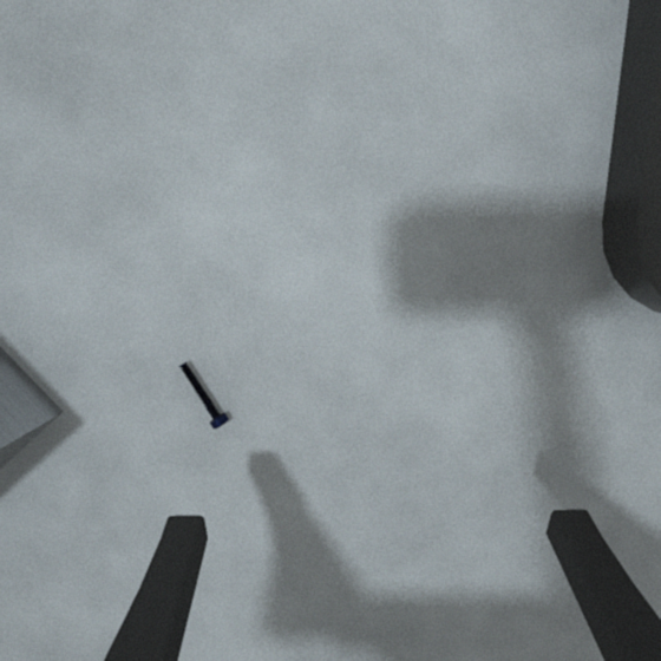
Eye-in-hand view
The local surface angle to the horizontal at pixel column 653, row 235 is 0°.
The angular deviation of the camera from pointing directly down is 10°.
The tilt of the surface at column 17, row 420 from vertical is 0°.
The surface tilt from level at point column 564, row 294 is 0°.
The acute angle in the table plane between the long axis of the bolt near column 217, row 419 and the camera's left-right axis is 59°.
